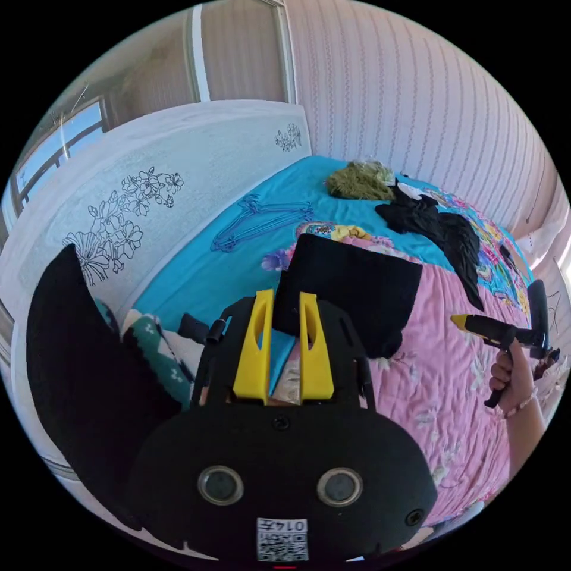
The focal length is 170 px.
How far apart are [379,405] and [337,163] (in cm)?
148.4

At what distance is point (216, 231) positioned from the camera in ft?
1.965

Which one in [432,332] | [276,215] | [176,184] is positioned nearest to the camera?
[432,332]

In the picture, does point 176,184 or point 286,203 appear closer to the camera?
point 176,184

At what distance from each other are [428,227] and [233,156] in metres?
0.916

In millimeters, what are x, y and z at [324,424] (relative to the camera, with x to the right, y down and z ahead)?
(12, 44, 45)

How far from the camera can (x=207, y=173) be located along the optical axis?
520mm

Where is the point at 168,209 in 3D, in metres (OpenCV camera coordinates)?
(-0.408, -0.279, 0.444)

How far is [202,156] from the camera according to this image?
46.5 cm

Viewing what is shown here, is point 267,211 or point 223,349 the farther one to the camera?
point 267,211

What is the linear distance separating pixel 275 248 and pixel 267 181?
57.9cm

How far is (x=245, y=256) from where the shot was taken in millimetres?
523

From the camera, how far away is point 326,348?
0.256 feet

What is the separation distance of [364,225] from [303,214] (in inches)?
10.03

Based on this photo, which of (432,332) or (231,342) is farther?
(432,332)

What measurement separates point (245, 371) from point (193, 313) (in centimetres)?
42.4

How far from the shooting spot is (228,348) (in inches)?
2.99

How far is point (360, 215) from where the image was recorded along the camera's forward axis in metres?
0.631

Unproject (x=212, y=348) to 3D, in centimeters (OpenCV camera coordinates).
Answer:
(-3.7, 2.8, 7.5)

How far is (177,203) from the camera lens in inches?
18.33

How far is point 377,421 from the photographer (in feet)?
0.143

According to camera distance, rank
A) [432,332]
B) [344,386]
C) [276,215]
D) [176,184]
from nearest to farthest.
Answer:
[344,386], [432,332], [176,184], [276,215]

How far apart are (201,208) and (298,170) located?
76.4 centimetres
